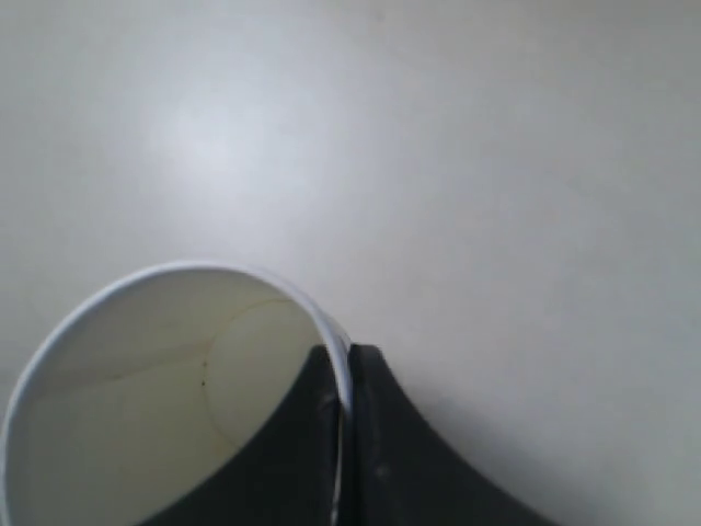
far object the surface at (162, 198) vs the paper cup at (142, 385)	The surface at (162, 198)
distance camera to the surface at (415, 19)	9.5 inches
the surface at (457, 145) to the paper cup at (142, 385) straight line	5.9 inches
the surface at (376, 67) z-depth	9.5 inches
depth at the surface at (457, 145)	8.8 inches
distance from the surface at (376, 67) to the surface at (203, 424)	6.5 inches
